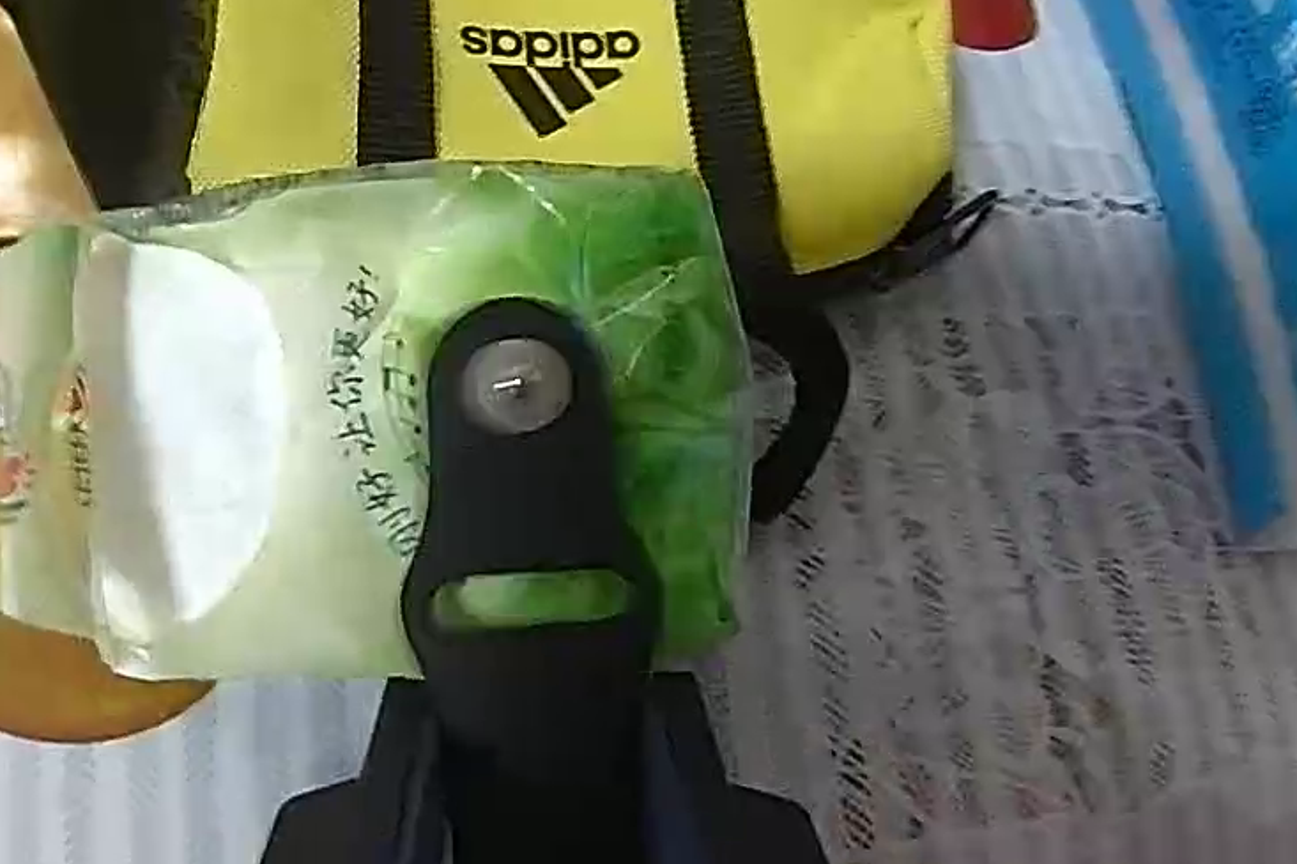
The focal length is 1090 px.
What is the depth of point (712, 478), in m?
0.118
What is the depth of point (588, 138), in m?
0.144
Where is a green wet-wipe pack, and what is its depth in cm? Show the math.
Pixel: (216, 369)
Endpoints: (369, 173), (375, 676)
Apparent size = √((375 − 369)² + (676 − 173)²) = 503 px
True size ≈ 5.5 cm
Distance from the camera = focal length × true size / apparent size = 1090 × 5.5 / 503 = 11.9 cm
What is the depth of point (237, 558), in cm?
11.2
